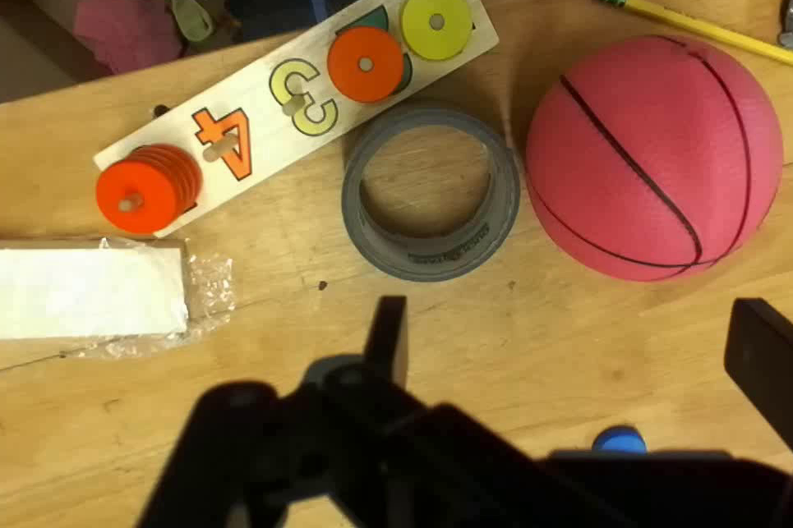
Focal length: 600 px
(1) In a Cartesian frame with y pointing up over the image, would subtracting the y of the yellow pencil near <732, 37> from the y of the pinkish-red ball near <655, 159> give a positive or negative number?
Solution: negative
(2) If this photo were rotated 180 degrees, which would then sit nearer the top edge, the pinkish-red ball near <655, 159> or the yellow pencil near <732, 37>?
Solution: the pinkish-red ball
